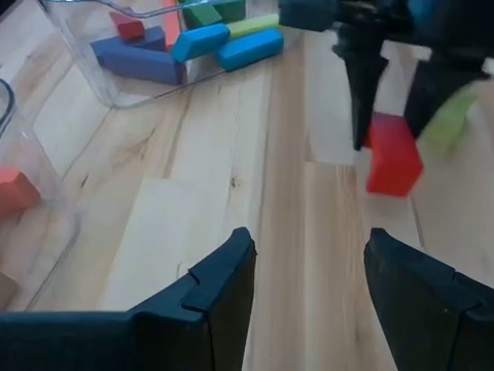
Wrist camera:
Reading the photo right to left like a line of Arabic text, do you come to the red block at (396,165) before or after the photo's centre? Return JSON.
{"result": "before"}
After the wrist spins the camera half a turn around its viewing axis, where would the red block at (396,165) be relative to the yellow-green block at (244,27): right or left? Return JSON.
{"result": "left"}
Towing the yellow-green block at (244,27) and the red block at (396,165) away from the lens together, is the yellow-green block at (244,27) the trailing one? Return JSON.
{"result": "no"}
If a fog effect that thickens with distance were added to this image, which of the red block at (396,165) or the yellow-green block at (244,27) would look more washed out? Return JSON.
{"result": "the yellow-green block"}
